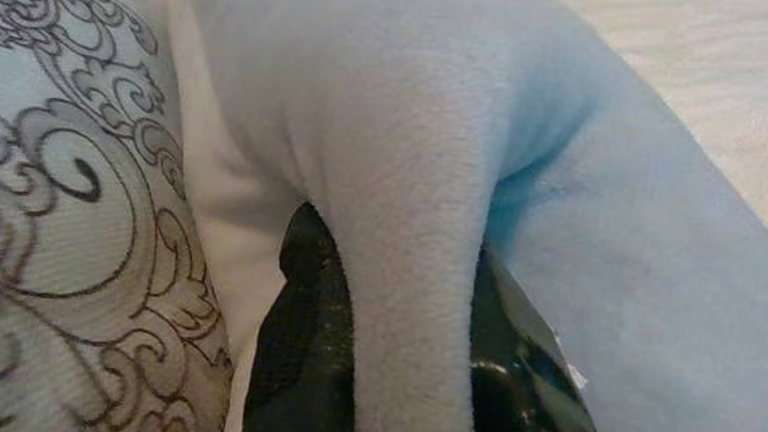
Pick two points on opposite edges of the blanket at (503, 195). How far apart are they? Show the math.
Physical size: about 12.5 cm
Endpoints: (189, 197), (735, 195)
Size in the image = sqrt((735 - 189)^2 + (197 - 195)^2) = 546 px
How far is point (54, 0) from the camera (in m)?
0.173
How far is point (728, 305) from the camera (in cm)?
9.5
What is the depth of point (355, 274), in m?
0.064
